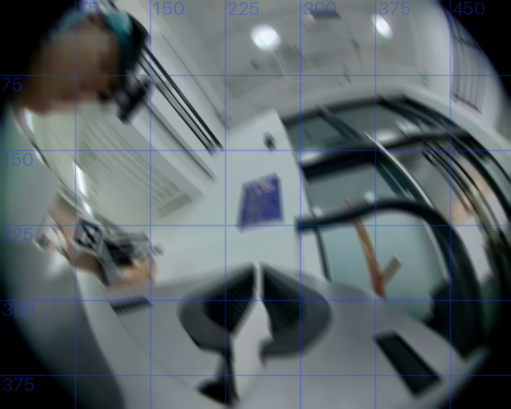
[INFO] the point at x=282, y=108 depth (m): 2.2
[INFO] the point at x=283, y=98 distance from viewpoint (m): 2.2
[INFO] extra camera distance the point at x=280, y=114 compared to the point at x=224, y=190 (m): 1.2
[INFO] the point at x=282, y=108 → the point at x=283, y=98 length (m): 0.3
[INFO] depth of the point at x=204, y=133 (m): 1.8
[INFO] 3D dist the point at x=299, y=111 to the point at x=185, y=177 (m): 2.7
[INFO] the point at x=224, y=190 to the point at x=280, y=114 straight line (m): 2.4
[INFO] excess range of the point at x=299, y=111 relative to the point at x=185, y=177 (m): 1.1
